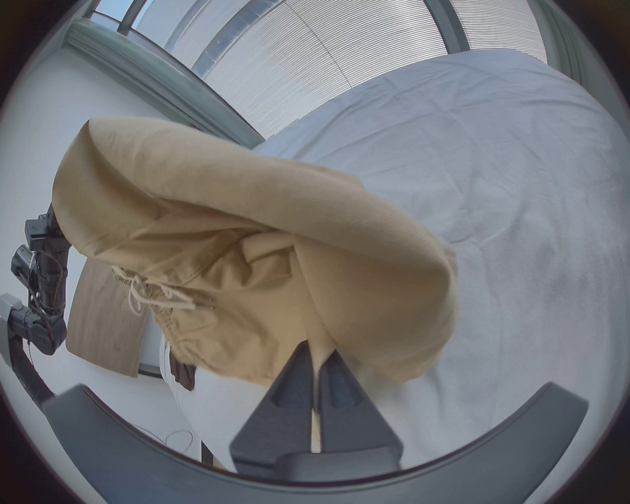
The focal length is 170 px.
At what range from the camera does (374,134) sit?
0.33 meters

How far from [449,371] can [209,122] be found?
4.823 feet

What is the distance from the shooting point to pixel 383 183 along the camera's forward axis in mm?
254

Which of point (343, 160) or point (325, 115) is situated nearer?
point (343, 160)

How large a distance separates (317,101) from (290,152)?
63.5 centimetres

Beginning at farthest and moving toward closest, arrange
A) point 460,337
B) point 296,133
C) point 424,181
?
point 296,133, point 424,181, point 460,337

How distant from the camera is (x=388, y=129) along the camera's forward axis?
0.31 meters

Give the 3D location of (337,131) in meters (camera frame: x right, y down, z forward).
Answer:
(0.070, -0.362, 0.440)

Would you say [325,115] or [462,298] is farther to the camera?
[325,115]

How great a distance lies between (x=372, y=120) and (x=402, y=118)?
8.9 cm

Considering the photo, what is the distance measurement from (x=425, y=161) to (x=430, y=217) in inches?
4.40

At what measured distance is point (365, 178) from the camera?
0.28 m

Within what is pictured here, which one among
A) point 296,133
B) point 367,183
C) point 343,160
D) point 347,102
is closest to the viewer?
point 367,183

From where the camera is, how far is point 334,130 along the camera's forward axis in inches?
17.89

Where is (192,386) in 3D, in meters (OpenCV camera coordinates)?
(-0.325, 0.357, 0.316)

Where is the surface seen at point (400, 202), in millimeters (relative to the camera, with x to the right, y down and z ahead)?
(122, -70, 220)

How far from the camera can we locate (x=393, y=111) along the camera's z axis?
33.2 centimetres

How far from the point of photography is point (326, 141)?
17.52 inches

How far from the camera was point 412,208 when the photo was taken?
0.20 meters

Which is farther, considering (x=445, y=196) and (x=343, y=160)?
(x=343, y=160)

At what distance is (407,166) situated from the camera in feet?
0.78

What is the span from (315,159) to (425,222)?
1.139 feet

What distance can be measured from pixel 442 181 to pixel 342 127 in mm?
380
